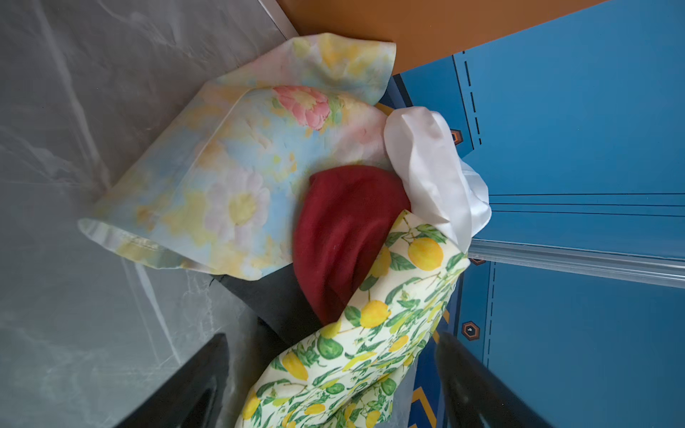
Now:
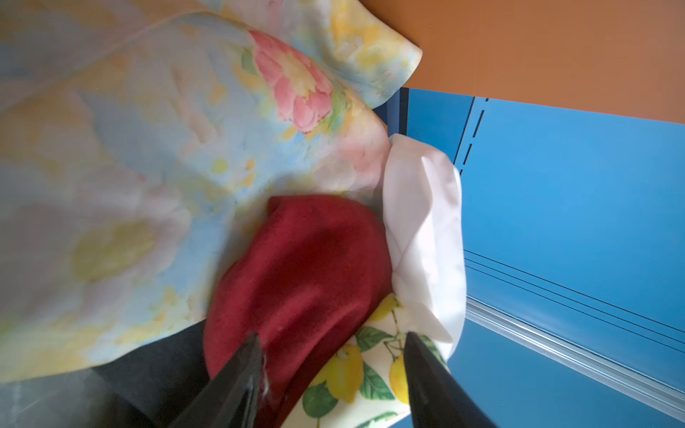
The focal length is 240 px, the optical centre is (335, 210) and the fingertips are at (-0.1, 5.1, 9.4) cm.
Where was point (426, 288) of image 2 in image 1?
[430, 200]
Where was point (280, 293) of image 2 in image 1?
[328, 226]
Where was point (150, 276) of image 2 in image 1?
[258, 227]
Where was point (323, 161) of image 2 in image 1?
[338, 145]
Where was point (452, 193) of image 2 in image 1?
[435, 130]
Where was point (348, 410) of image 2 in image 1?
[385, 279]
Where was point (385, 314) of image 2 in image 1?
[400, 222]
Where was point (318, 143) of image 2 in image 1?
[330, 134]
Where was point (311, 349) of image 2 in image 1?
[357, 255]
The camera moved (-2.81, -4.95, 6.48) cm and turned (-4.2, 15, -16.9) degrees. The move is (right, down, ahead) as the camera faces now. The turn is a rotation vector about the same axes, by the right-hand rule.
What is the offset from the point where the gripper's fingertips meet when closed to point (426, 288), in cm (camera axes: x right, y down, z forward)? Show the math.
In image 1: (430, 200)
Lens distortion: small
Without the rotation = (430, 200) rotated by (4.2, -15, 16.9) degrees = (365, 201)
Shift in y = 201 - 288 = -87 px
Pixels from centre = 201 - 210 = -9 px
Depth = (focal length * move down - pixels from centre * move ahead) / shift = (240 * (-4.95) - (-9) * 6.48) / (-87) = (-1188 - (-58.32)) / (-87) = -1129.68 / (-87) = 13.0 cm
Right of the camera ~ 4.9 cm
Down from the camera ~ 3.9 cm
From the fingertips = (right, down, depth) - fingertips = (4.9, 3.9, 13.0) - (-0.1, 5.1, 9.4) = (5.0, -1.2, 3.6) cm
Between the fingers? no
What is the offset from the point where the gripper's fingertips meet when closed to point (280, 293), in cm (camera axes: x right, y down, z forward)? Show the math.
In image 1: (328, 226)
Lens distortion: small
Without the rotation = (328, 226) rotated by (4.2, -15, 16.9) degrees = (262, 196)
Shift in y = 196 - 293 = -97 px
Pixels from centre = 196 - 210 = -14 px
Depth = (focal length * move down - pixels from centre * move ahead) / shift = (240 * (-4.95) - (-14) * 6.48) / (-97) = (-1188 - (-90.72)) / (-97) = -1097.28 / (-97) = 11.3 cm
Right of the camera ~ -2.6 cm
Down from the camera ~ 3.7 cm
From the fingertips = (right, down, depth) - fingertips = (-2.6, 3.7, 11.3) - (-0.1, 5.1, 9.4) = (-2.5, -1.4, 1.9) cm
Between the fingers? no
